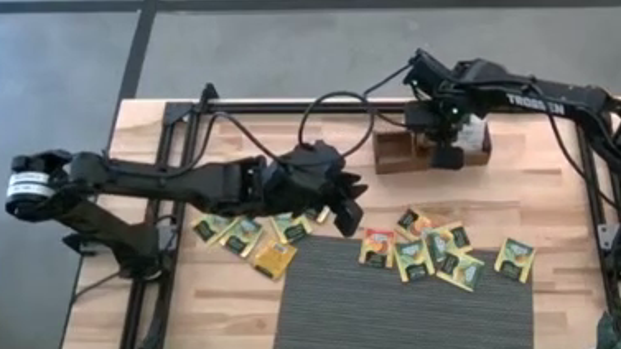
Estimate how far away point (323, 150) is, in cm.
81.2
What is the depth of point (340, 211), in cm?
81.9
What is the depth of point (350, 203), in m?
0.813
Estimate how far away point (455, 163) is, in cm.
98.4
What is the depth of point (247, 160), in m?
0.769
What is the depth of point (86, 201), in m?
0.779
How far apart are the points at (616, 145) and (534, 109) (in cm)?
12.7
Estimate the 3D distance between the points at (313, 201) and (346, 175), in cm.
10.1
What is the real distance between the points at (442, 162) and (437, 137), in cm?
5.3
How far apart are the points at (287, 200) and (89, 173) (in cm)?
25.6
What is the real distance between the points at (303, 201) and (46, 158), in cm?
35.5
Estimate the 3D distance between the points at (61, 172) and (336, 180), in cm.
40.9
